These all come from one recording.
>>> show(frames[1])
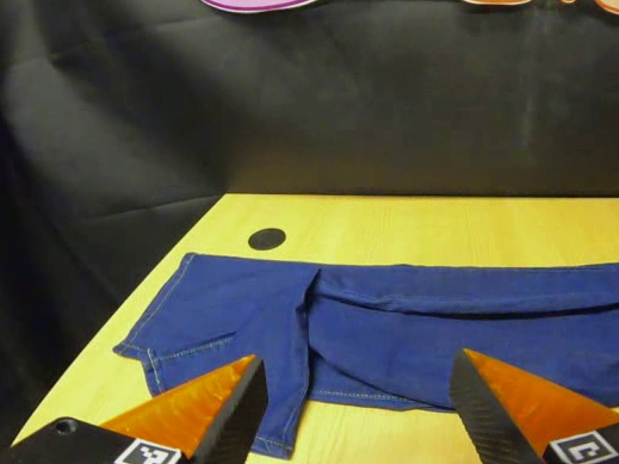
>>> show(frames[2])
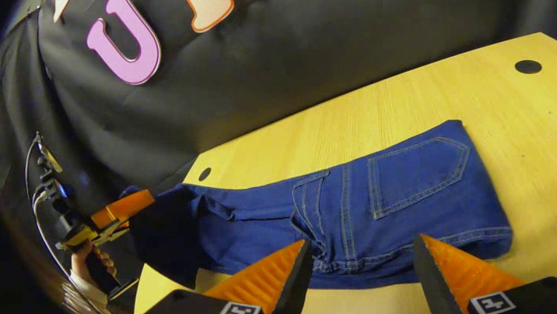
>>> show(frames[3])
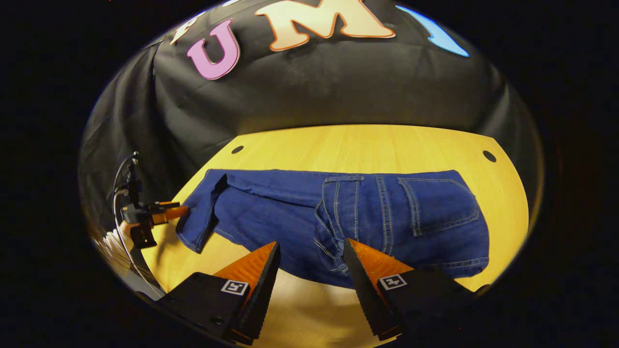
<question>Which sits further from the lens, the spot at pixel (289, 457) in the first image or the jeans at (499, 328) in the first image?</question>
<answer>The jeans at (499, 328) in the first image lies farther out.</answer>
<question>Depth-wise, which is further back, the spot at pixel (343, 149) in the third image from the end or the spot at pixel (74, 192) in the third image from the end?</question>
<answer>The spot at pixel (74, 192) in the third image from the end is the farther one.</answer>
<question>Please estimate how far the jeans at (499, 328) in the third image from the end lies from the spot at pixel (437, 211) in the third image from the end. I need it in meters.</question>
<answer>Roughly 0.257 metres in a straight line.</answer>
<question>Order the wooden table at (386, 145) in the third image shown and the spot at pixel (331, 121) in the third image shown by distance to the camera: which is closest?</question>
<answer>Looks like the wooden table at (386, 145) in the third image shown.</answer>
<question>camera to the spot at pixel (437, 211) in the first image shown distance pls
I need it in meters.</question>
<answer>Approximately 0.537 metres.</answer>
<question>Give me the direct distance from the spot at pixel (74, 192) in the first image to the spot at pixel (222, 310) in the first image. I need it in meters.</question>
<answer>About 0.466 metres apart.</answer>
